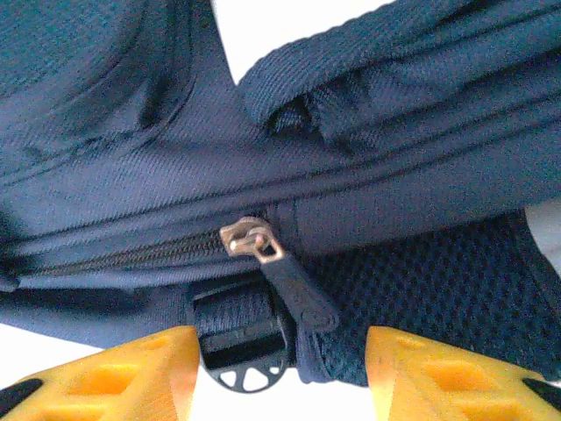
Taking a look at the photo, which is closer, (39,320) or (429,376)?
(429,376)

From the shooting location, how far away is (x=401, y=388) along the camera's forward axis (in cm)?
6.9

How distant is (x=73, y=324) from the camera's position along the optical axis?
134 mm

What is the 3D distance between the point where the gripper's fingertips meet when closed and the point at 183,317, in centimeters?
4.5

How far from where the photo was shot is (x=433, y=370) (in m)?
0.070

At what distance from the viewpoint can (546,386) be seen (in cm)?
6.2

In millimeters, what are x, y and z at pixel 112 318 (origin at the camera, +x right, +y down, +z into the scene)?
(-64, 40, 131)

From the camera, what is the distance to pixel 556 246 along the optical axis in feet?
0.405

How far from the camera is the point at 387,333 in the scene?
3.29 inches

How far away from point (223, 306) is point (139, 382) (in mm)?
51

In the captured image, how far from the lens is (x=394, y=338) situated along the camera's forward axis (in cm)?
8.2

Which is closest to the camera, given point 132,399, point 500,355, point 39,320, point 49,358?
point 132,399

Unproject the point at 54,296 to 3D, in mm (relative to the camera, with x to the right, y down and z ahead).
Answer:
(-90, 32, 136)

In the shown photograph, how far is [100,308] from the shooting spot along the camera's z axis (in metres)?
0.132

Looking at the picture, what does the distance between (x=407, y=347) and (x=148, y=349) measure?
0.191ft

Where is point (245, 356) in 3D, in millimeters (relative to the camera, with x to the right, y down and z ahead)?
(-11, 46, 111)

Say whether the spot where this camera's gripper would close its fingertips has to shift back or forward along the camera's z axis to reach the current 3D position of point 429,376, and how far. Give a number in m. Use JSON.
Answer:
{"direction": "back", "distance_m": 0.028}

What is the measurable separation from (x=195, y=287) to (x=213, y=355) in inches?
0.91

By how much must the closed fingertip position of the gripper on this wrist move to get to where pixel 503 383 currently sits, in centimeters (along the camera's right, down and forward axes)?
(4.0, -0.4, -3.1)

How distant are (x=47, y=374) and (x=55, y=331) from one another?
0.278 feet

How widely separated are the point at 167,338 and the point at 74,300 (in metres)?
0.076

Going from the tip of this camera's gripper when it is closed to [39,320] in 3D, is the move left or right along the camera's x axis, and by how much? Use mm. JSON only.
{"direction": "left", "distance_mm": 97}

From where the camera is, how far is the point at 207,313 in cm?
11.3

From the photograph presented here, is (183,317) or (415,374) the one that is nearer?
(415,374)

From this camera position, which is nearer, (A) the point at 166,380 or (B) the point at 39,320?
(A) the point at 166,380

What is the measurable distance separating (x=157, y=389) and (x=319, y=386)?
0.405 ft

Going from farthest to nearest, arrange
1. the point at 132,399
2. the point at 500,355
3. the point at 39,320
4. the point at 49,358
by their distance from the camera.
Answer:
the point at 49,358, the point at 39,320, the point at 500,355, the point at 132,399
